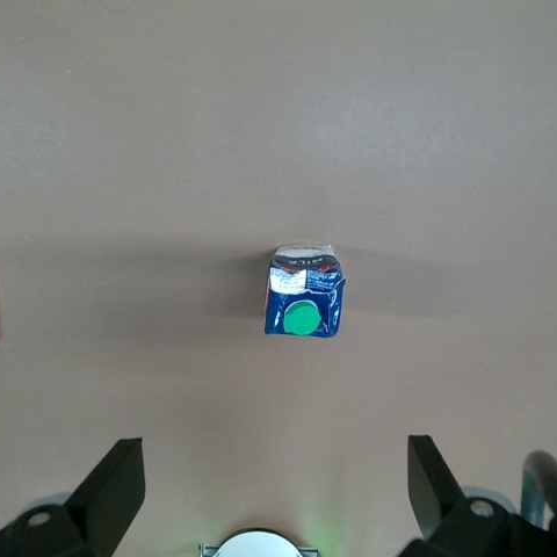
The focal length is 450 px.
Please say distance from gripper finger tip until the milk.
0.249 m

